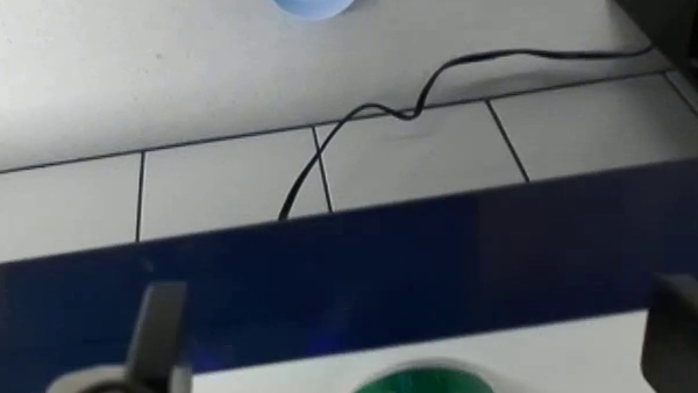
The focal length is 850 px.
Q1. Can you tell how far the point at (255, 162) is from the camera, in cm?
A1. That's 96cm.

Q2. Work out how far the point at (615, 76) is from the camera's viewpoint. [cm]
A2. About 101cm.

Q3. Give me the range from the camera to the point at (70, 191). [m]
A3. Looks like 0.94m.

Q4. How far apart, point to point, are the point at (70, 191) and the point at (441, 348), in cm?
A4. That's roughly 74cm.

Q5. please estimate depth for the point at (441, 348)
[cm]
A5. Depth: 29cm.

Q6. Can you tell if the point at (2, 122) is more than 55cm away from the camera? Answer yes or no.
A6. yes

